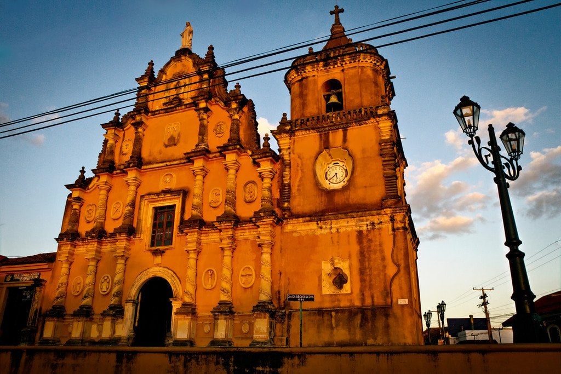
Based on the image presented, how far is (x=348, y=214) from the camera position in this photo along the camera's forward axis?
1554 cm

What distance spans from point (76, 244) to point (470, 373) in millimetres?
17477

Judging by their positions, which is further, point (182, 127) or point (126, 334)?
point (182, 127)

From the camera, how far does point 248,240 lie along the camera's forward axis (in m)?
16.8

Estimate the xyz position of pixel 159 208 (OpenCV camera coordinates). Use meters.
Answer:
(-5.43, 0.98, 19.38)

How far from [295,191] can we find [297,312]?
15.1 ft

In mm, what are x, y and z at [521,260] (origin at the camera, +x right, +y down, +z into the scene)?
(3816, 1161, 6820)

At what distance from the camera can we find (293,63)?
768 inches

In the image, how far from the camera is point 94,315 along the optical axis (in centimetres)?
1803

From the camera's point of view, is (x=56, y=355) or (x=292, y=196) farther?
(x=292, y=196)

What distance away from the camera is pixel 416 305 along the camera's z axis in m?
16.1

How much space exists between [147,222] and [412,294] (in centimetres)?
1148

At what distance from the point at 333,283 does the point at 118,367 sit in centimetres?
739

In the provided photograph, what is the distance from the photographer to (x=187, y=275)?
55.5 ft

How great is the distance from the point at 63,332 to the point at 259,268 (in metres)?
9.10

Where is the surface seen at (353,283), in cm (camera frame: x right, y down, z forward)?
(249, 332, 1477)

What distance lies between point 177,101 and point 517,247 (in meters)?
17.2

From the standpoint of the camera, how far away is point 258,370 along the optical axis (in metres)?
9.45

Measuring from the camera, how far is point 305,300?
12.1 metres

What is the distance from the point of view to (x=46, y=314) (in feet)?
60.0

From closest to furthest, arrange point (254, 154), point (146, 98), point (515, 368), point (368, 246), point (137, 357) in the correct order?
point (515, 368)
point (137, 357)
point (368, 246)
point (254, 154)
point (146, 98)

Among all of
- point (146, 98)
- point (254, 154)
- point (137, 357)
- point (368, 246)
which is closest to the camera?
point (137, 357)

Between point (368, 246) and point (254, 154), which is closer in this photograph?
point (368, 246)
